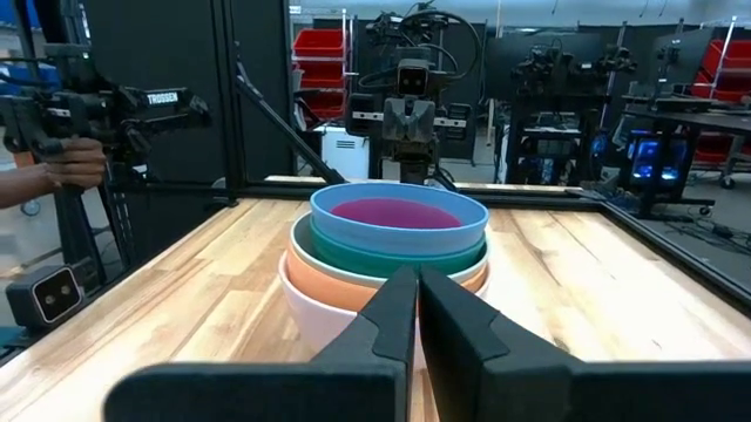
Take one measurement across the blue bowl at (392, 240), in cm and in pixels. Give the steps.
True size ≈ 13.0 cm
Edges: (313, 215), (485, 224)
Size in pixels = √((485 − 313)² + (224 − 215)²) = 172 px
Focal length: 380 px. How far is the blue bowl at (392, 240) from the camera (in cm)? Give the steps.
Distance from the camera = focal length × true size / size in pixels = 380 × 13.0 / 172 = 28.7 cm
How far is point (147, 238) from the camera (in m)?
0.85
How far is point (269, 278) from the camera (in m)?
0.48
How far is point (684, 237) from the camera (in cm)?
284.5
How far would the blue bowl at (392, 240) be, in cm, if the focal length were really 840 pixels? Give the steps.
Distance from the camera = focal length × true size / size in pixels = 840 × 13.0 / 172 = 63.5 cm
